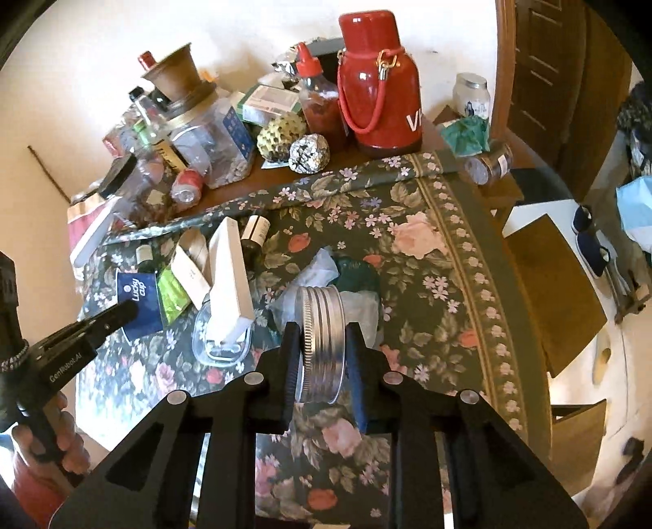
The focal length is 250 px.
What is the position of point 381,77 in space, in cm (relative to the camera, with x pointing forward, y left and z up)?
(20.0, -6.5, 19.9)

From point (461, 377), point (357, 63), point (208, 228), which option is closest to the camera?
point (461, 377)

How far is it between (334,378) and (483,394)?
0.152 meters

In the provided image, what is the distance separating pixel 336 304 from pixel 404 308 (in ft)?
0.389

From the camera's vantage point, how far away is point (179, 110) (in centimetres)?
26.1

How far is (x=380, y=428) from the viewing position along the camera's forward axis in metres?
0.065

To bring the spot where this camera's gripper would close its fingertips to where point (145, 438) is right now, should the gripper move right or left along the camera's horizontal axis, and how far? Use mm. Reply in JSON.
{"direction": "left", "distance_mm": 50}

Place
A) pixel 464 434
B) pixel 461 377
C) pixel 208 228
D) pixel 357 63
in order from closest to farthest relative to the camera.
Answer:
pixel 464 434, pixel 461 377, pixel 357 63, pixel 208 228

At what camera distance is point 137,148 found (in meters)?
0.500

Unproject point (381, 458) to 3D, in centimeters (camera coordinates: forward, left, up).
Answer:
(16.2, -5.3, -15.9)

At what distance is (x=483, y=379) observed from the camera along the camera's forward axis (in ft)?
0.543

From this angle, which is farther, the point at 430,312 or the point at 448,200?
the point at 448,200

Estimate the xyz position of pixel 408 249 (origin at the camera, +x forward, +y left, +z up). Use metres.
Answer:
(0.243, -0.092, 0.019)

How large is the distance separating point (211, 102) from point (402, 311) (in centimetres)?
36.3

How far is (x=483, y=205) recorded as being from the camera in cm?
23.9

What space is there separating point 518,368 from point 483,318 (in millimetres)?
60

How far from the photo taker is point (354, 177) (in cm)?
28.9

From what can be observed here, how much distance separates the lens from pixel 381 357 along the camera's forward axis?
92 millimetres

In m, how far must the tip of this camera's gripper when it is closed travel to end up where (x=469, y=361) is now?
0.145

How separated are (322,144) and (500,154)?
19.38 inches

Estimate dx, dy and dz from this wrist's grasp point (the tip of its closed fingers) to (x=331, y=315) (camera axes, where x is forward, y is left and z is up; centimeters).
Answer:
(-1.0, -0.5, 1.4)

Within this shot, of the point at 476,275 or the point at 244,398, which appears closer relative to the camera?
the point at 244,398

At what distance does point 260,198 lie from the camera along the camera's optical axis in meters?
0.317

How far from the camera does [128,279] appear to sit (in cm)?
19.2

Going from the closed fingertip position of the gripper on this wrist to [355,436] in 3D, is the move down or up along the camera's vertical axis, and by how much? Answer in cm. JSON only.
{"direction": "down", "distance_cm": 10.6}

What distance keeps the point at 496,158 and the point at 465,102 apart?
17.0cm
